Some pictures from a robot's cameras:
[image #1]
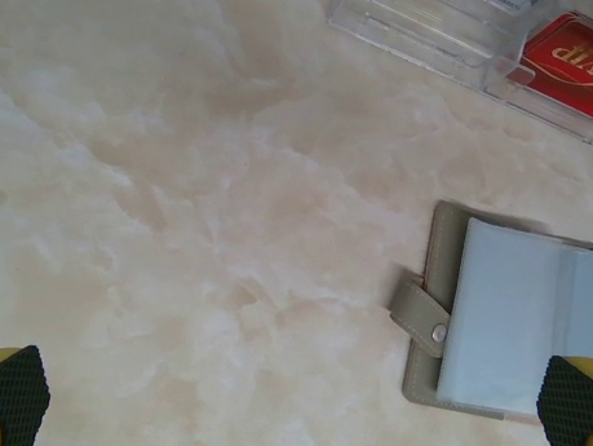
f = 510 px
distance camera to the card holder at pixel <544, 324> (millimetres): 279
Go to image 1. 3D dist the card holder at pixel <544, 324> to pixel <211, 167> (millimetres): 197
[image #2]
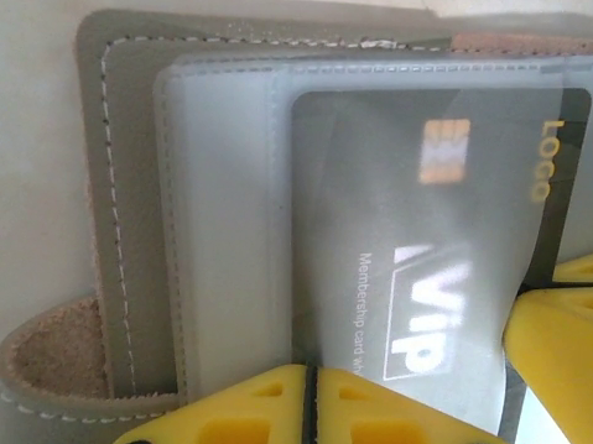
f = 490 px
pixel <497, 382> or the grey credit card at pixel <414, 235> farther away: pixel <497, 382>
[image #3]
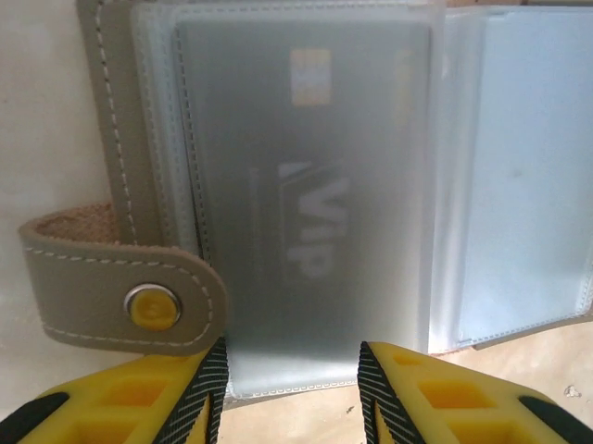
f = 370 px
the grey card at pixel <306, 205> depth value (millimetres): 81
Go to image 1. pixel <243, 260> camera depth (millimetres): 248
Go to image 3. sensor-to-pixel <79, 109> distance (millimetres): 73
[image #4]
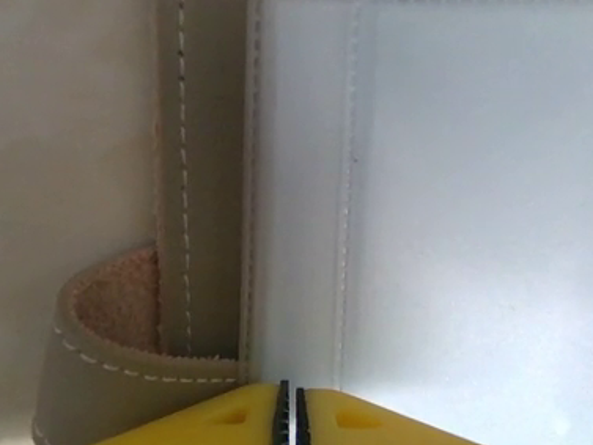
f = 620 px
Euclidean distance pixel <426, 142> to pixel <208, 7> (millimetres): 34
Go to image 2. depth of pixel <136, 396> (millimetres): 82
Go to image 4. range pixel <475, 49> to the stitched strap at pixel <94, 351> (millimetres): 64
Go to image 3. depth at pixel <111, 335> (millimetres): 68
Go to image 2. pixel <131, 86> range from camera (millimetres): 68
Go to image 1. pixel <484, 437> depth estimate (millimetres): 275
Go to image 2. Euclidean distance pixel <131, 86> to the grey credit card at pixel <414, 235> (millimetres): 53
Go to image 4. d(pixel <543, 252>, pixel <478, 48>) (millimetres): 36
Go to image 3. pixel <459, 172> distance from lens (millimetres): 93
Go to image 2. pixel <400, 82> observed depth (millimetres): 77
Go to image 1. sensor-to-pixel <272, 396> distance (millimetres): 247
